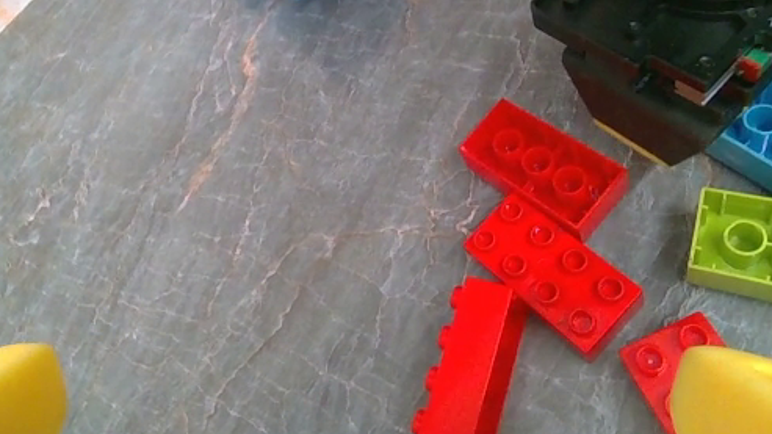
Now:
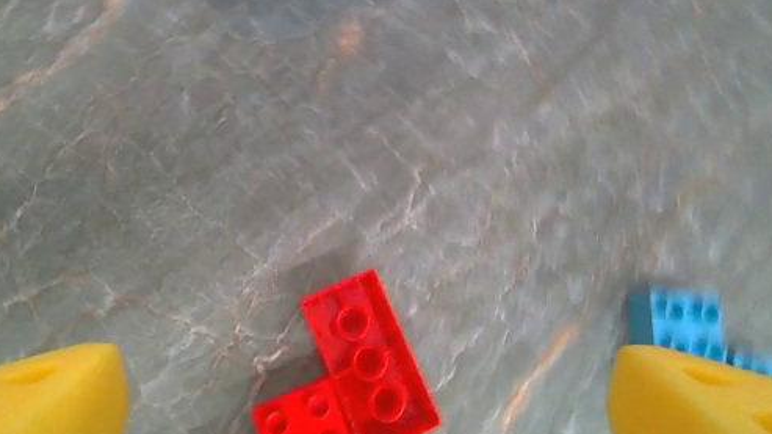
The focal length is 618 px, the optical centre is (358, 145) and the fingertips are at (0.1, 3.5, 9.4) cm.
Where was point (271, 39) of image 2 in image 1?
[361, 26]
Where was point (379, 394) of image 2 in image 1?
[558, 178]
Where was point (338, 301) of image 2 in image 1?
[488, 133]
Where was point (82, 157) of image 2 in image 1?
[272, 167]
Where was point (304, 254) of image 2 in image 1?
[457, 137]
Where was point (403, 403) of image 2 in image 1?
[583, 175]
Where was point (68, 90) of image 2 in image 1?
[245, 134]
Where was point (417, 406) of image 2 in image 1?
[597, 170]
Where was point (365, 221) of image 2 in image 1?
[492, 90]
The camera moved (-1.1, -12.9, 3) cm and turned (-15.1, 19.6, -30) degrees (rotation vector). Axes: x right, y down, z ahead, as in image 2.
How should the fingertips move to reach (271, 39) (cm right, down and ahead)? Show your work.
In image 1: (361, 26)
Lens distortion: small
Without the rotation = (361, 26) rotated by (15.1, -19.6, 30) degrees = (257, -197)
Shift in y = -197 - 39 = -236 px
Pixels from centre = -197 - 145 = -342 px
Depth = (focal length * move down - pixels from centre * move ahead) / shift = (618 * (-12.9) - (-342) * 3) / (-236) = (-7972.2 - (-1026)) / (-236) = -6946.2 / (-236) = 29.4 cm
Right of the camera = (x - centre x) * depth / focal length = (271 - 358) * 29.4 / 618 = -4.1 cm
Down from the camera = (y - centre y) * depth / focal length = (39 - 145) * 29.4 / 618 = -5.0 cm
From the fingertips = (right, down, depth) - fingertips = (-4.1, -5.0, 29.4) - (0.1, 3.5, 9.4) = (-4.2, -8.5, 20.0) cm
If I closed now, would that point be between the fingertips? no
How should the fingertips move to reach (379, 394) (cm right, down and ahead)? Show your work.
In image 1: (558, 178)
Lens distortion: small
Without the rotation = (558, 178) rotated by (15.1, -19.6, 30) degrees = (349, 60)
Shift in y = 60 - 394 = -334 px
Pixels from centre = 60 - 145 = -85 px
Depth = (focal length * move down - pixels from centre * move ahead) / shift = (618 * (-12.9) - (-85) * 3) / (-334) = (-7972.2 - (-255)) / (-334) = -7717.2 / (-334) = 23.1 cm
Right of the camera = (x - centre x) * depth / focal length = (379 - 358) * 23.1 / 618 = 0.8 cm
Down from the camera = (y - centre y) * depth / focal length = (394 - 145) * 23.1 / 618 = 9.3 cm
From the fingertips = (right, down, depth) - fingertips = (0.8, 9.3, 23.1) - (0.1, 3.5, 9.4) = (0.7, 5.8, 13.7) cm
If I closed now, would that point be between the fingertips? no
